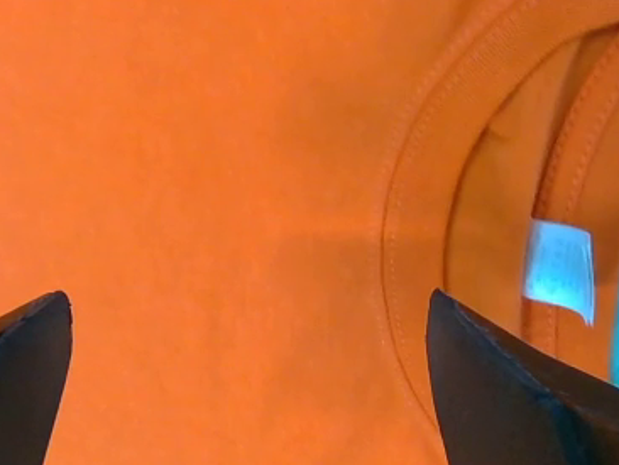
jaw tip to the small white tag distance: 114 mm.
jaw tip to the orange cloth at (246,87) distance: 103 mm.
